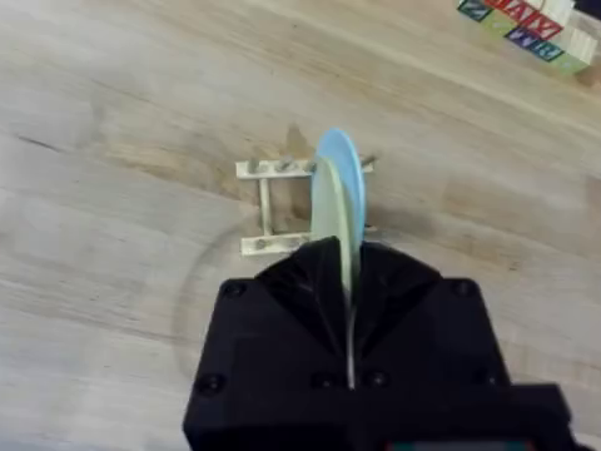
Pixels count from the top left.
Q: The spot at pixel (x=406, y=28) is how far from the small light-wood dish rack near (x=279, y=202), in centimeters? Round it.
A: Straight line: 22 centimeters.
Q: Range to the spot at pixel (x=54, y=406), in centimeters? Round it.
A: Around 40 centimeters.
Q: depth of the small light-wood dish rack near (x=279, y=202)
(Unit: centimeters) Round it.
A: That's 43 centimeters.
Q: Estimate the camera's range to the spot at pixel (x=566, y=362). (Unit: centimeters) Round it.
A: That's 47 centimeters.
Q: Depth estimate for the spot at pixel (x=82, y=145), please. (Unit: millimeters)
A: 408 millimeters.
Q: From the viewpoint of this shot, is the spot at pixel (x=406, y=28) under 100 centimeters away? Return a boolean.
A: True
